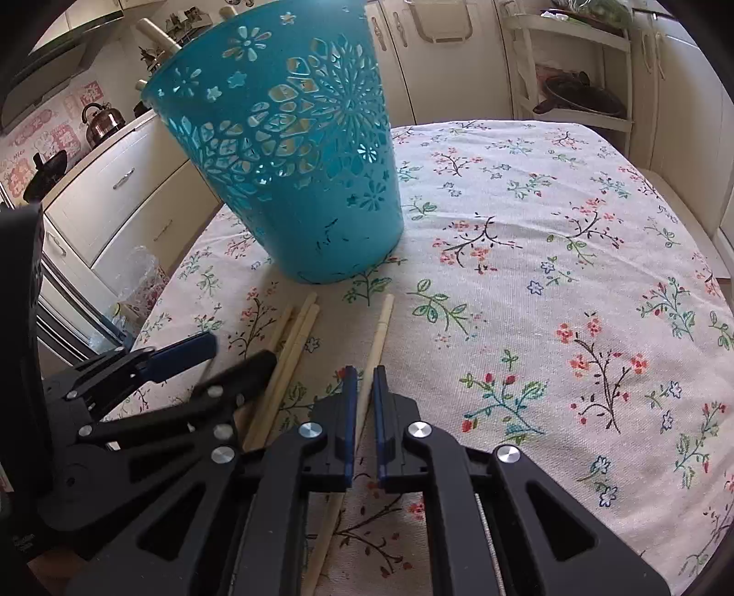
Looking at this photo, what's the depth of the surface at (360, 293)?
roughly 0.17 meters

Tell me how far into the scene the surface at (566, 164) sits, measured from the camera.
roughly 0.19 meters

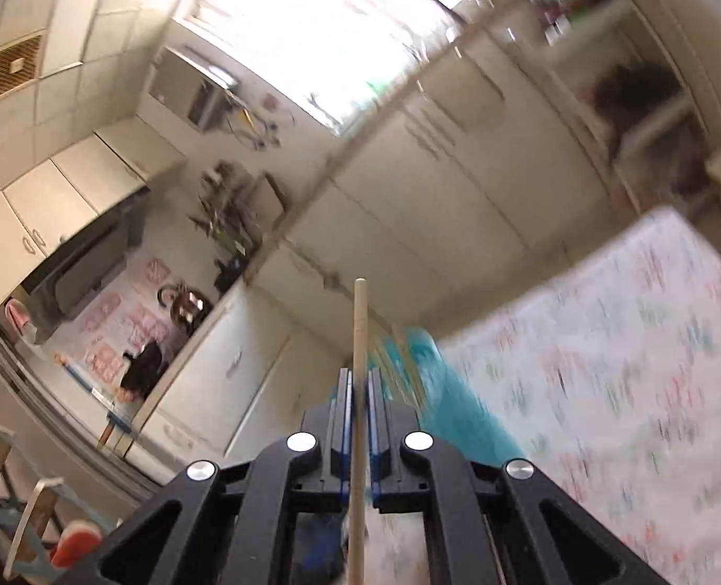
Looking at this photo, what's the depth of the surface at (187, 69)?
roughly 1.23 meters

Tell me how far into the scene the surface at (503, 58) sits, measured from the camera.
roughly 0.66 meters

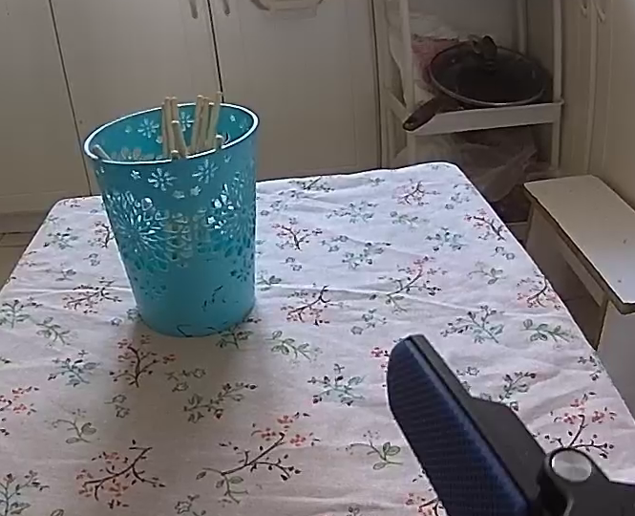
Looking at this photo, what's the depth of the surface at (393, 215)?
roughly 0.61 meters

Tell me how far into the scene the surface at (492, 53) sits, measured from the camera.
roughly 1.17 meters

